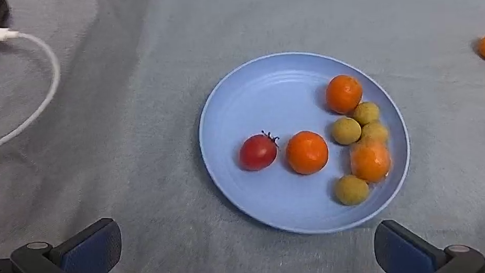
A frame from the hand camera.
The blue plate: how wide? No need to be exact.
194 millimetres
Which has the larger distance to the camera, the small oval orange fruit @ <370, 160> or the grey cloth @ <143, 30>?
the grey cloth
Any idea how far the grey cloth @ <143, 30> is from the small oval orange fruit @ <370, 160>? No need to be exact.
292 millimetres
